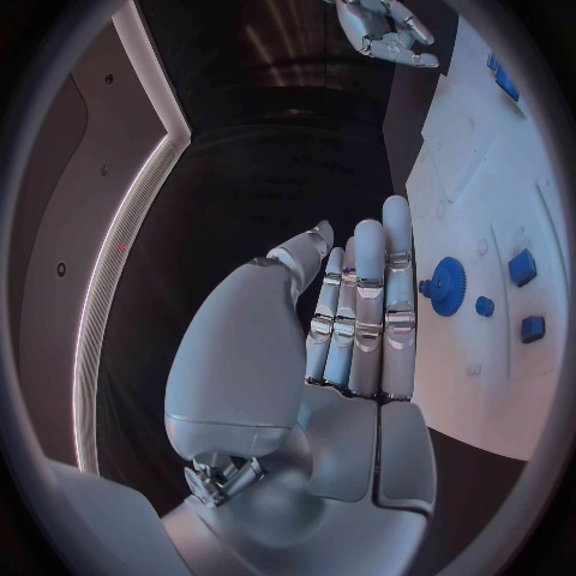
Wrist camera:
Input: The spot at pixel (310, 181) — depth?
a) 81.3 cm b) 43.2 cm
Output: a
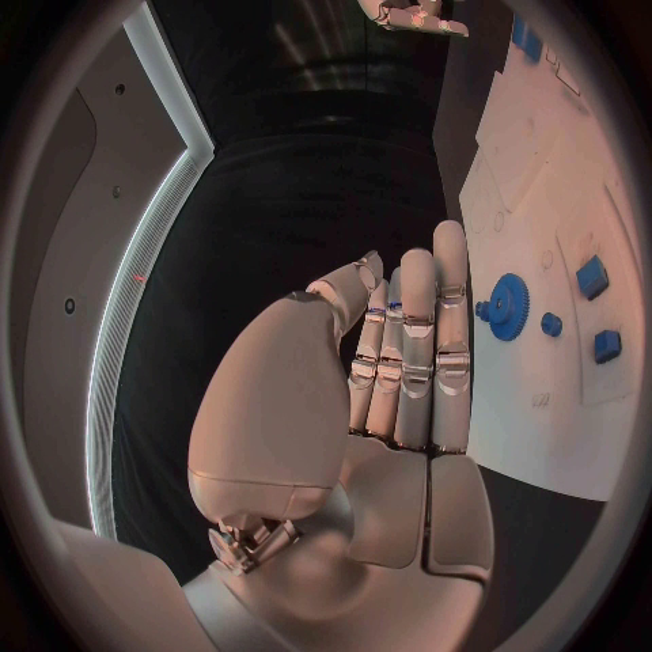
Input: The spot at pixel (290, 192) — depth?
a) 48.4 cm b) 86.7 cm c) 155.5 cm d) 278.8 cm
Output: b
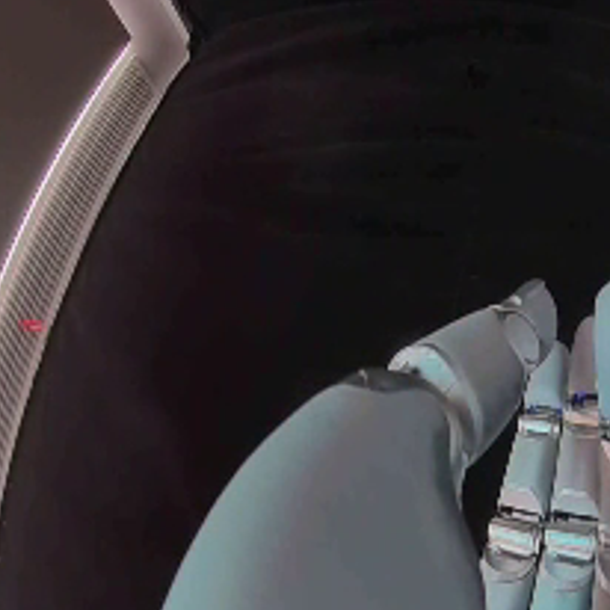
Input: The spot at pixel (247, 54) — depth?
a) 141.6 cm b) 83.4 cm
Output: a
